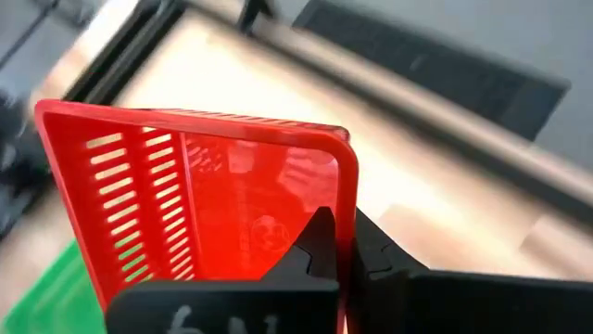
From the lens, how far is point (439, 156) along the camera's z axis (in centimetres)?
32.4

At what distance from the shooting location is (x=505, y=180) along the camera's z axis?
0.978 ft

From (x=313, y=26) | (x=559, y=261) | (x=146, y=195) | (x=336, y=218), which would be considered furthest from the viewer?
(x=313, y=26)

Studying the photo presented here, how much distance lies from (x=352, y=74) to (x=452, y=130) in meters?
0.137

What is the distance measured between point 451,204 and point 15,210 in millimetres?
592

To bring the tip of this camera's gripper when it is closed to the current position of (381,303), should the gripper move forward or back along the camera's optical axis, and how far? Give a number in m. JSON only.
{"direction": "back", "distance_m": 0.055}

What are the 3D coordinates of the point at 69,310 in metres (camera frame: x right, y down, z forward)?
(-0.286, 0.178, 0.373)

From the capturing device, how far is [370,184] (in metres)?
0.336

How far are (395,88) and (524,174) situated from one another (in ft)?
0.522

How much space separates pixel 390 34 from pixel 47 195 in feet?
1.846

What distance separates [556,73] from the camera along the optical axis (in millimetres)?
318

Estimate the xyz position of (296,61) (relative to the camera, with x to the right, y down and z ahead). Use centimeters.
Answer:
(-0.3, -14.7, 41.3)

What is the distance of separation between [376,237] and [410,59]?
0.350m

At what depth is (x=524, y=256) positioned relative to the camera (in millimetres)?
276

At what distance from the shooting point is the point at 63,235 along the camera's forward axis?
17.14 inches

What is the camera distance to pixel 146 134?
0.154m

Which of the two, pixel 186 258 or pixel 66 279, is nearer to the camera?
pixel 186 258

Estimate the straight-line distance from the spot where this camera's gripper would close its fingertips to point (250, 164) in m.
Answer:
0.067

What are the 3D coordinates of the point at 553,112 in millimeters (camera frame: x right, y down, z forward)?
(264, -58, 307)

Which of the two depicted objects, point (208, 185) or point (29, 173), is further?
point (29, 173)

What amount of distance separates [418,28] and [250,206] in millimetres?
345

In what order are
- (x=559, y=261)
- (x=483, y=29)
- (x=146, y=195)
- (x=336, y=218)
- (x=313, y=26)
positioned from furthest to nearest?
1. (x=313, y=26)
2. (x=483, y=29)
3. (x=559, y=261)
4. (x=146, y=195)
5. (x=336, y=218)

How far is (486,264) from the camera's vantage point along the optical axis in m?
0.283

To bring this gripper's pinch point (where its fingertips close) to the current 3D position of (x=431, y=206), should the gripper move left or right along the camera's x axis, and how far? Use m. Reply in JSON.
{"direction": "right", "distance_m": 0.128}

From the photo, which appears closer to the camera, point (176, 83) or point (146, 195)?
point (146, 195)

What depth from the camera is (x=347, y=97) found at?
0.375 metres

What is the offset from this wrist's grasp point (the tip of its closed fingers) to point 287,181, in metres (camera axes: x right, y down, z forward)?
(-0.016, -0.012, 0.049)
